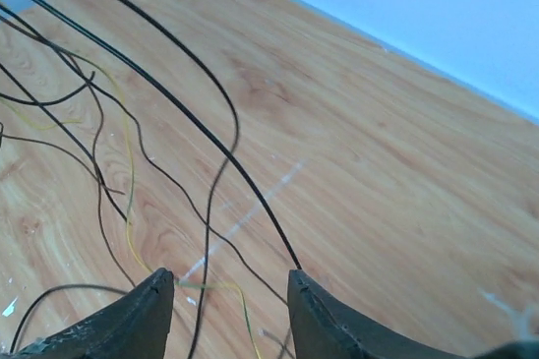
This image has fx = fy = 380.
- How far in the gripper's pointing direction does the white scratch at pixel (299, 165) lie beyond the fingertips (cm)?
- Still 20.2 centimeters.
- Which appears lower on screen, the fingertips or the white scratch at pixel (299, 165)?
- In the image, the fingertips appear lower than the white scratch at pixel (299, 165).
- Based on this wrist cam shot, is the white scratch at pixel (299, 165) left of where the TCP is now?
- no
